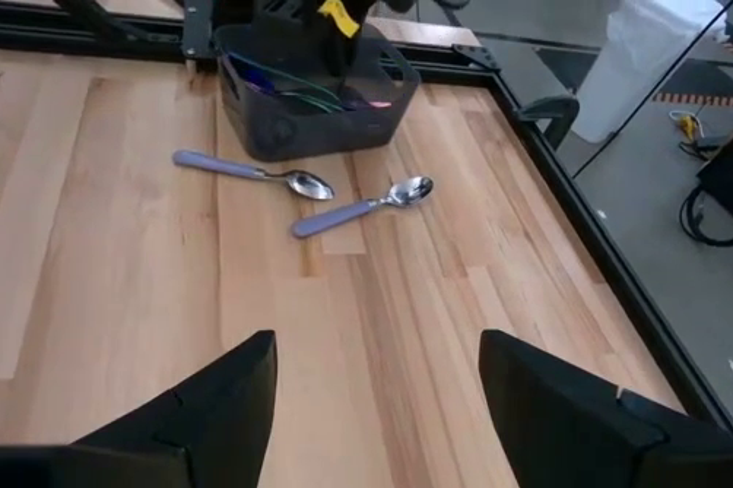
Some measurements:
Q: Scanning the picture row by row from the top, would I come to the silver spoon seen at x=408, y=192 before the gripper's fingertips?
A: Yes.
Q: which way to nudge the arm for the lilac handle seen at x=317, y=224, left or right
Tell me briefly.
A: Going by the photo, left.
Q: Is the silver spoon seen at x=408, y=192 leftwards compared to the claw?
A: No.
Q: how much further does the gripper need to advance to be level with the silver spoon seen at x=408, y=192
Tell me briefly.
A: Something like 41.3 cm.
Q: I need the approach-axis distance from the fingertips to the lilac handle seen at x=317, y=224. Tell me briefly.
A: Roughly 34.8 cm ahead of the tips.
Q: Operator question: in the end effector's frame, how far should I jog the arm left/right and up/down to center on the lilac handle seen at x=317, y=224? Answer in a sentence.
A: Move the gripper 3.5 cm to the left and 6.8 cm down.
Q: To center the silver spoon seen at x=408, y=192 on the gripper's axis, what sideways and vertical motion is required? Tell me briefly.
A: Go 6.0 cm to the right and 5.0 cm down.
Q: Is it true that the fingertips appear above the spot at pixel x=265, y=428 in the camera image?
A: Yes.
